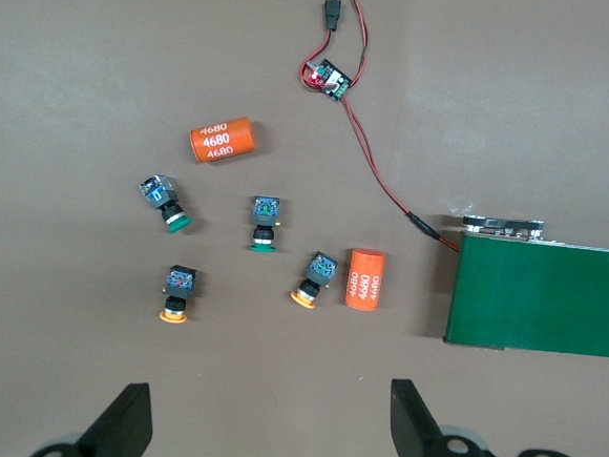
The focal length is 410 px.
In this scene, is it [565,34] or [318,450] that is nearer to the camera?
[565,34]

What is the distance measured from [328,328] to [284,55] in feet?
1.319

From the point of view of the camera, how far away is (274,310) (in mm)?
620

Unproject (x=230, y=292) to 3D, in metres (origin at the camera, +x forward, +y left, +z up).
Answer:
(0.614, 0.112, -0.097)

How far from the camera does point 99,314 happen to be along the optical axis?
612 millimetres

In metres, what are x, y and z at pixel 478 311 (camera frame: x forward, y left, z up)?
(0.553, -0.236, -0.113)

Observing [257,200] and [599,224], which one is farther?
[599,224]

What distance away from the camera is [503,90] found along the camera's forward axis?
573 millimetres

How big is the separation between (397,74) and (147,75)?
13.60 inches

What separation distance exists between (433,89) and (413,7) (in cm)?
11.1

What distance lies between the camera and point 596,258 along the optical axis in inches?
21.30

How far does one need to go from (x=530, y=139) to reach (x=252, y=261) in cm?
43.9

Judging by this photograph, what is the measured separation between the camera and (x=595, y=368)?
643 mm

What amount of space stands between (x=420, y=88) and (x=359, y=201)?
177 millimetres

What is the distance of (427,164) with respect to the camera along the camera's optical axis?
23.14 inches

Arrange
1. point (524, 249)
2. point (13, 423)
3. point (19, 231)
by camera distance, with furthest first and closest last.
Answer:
1. point (13, 423)
2. point (19, 231)
3. point (524, 249)

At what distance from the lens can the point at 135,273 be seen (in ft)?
1.984

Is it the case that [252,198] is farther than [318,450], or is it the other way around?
[318,450]

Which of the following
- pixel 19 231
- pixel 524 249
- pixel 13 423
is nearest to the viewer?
pixel 524 249

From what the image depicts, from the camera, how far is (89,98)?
1.842 ft

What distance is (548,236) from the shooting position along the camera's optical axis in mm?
608

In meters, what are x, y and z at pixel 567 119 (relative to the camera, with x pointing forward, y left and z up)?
(0.581, -0.374, 0.155)

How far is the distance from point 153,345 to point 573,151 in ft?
2.256
